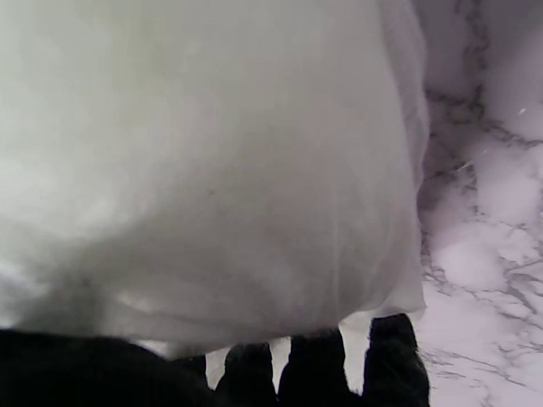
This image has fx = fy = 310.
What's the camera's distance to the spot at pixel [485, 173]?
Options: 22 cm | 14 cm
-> 14 cm
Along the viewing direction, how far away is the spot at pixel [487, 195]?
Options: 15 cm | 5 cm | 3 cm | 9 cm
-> 15 cm
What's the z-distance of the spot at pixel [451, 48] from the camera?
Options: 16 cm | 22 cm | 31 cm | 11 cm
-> 11 cm
